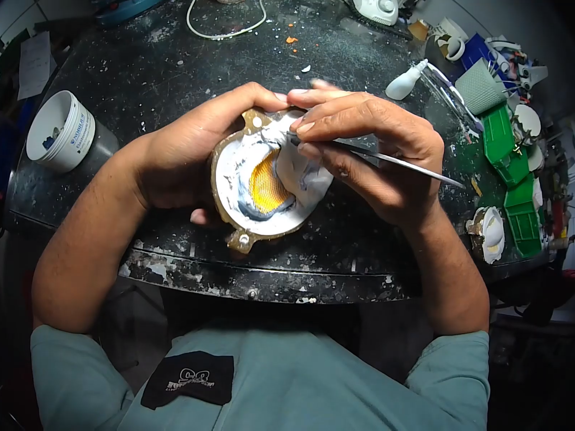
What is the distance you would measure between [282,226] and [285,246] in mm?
47

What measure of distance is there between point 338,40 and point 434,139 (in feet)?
0.944

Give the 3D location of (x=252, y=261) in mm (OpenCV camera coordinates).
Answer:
(-33, 45, 210)

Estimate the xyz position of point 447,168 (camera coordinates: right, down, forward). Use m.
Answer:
(0.252, -0.070, 0.274)

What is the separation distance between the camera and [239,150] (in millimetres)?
140

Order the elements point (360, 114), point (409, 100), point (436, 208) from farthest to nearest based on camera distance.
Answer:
point (409, 100), point (436, 208), point (360, 114)

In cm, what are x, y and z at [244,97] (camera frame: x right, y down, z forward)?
(-2.7, -7.7, 12.8)

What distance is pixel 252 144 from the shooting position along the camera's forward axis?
149mm

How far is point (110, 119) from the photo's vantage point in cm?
19.2

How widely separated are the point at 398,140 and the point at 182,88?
24.4 cm

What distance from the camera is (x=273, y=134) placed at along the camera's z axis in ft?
0.509

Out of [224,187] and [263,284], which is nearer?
[224,187]

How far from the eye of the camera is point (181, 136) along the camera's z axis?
117 mm

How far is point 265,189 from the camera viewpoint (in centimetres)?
16.5

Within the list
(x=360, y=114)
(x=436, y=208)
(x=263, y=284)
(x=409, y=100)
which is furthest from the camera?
(x=409, y=100)

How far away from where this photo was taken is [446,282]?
0.587ft

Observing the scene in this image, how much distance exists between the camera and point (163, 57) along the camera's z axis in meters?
0.213

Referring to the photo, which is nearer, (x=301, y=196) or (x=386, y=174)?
(x=386, y=174)

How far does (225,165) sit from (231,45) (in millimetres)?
233

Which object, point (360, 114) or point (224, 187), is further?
point (224, 187)

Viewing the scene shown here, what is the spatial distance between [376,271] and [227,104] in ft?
0.725

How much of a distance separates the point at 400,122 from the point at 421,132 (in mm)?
17

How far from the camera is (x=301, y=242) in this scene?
0.720 feet
